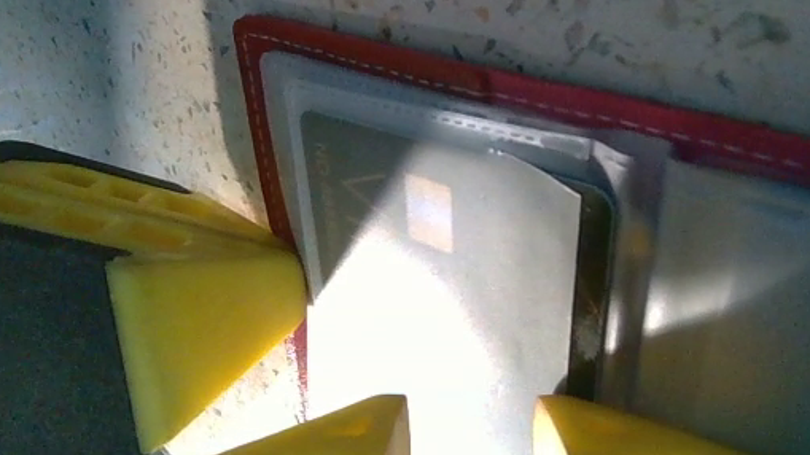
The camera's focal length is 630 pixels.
Query: If this picture were rotated 90 degrees counterclockwise, which of the dark credit card located at (x=338, y=147) or the whitish credit card located at (x=463, y=285) would be further left? Format: JSON
Result: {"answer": "the dark credit card"}
Query: A list of the two items meant to run from left to right was accidentally written right to left. Which item heads that mistaken list, the whitish credit card located at (x=463, y=285) or the dark credit card located at (x=338, y=147)? Format: JSON
Result: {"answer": "the whitish credit card"}
Query: Rotate the picture so its right edge becomes the top. Is the whitish credit card located at (x=463, y=285) now below or above the dark credit card located at (x=338, y=147)? Format: JSON
Result: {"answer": "above"}
